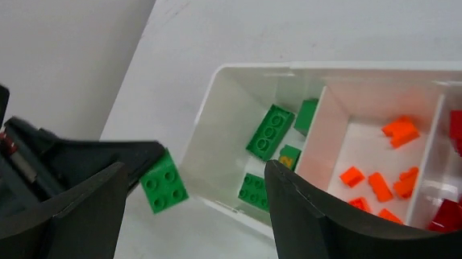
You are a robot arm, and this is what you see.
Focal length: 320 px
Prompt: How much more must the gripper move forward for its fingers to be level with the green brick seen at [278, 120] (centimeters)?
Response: 16.0cm

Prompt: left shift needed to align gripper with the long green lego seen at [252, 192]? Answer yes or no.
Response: no

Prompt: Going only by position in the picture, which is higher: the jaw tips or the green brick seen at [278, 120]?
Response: the green brick seen at [278, 120]

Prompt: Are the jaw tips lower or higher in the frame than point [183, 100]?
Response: lower

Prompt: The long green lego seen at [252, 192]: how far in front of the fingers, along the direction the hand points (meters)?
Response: 0.089m

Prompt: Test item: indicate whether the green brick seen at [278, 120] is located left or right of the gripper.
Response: right

